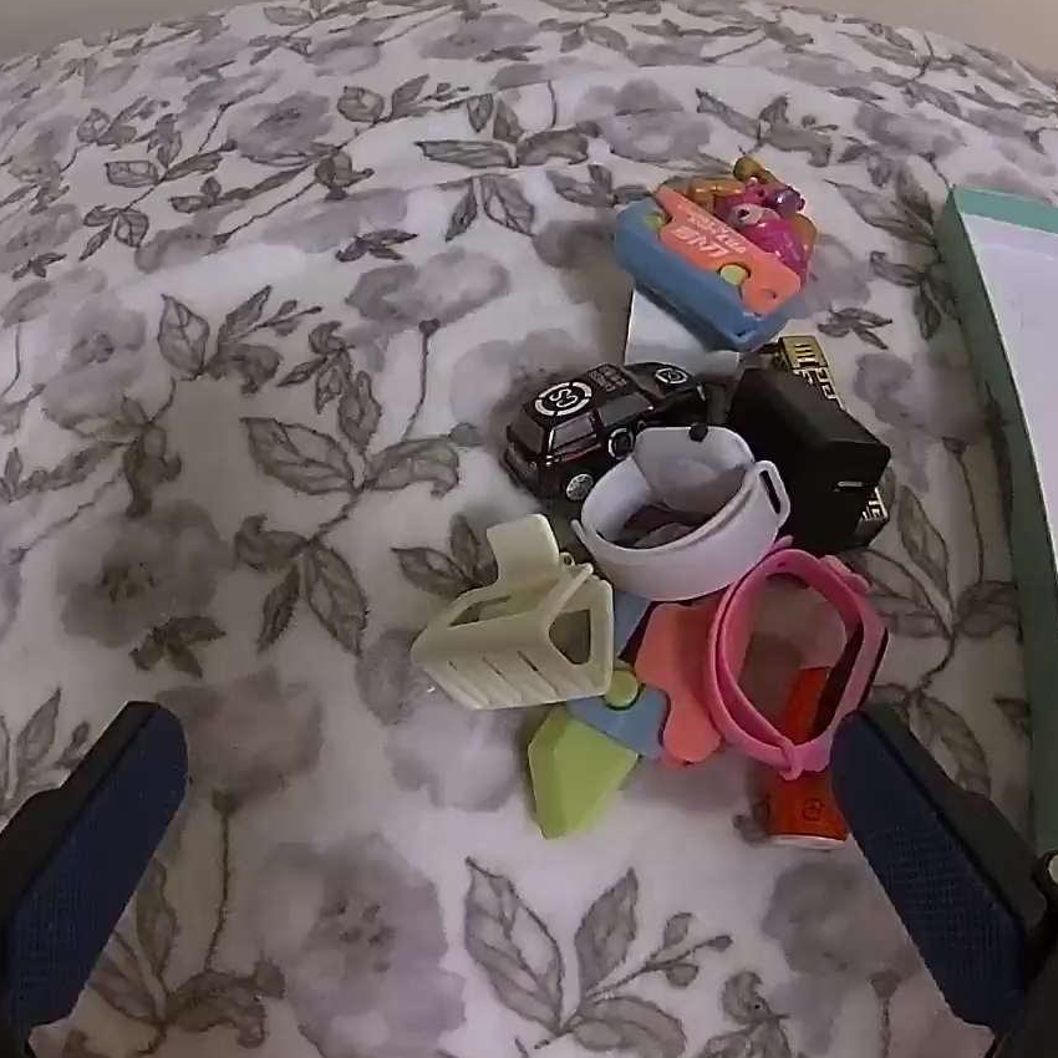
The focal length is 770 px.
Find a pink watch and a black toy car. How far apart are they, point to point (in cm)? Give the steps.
Pink watch: pixel (828, 576), depth ≈ 20.4 cm
Black toy car: pixel (579, 425), depth ≈ 24.1 cm
Difference across the image ≈ 8.2 cm
Depth difference = 24.1 - 20.4 = 3.7 cm
Distance = √(difference across the image² + depth difference²) = √(8.2² + 3.7²) = 9.0 cm
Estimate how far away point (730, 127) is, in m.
0.353
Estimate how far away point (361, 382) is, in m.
0.296
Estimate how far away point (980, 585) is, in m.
0.231
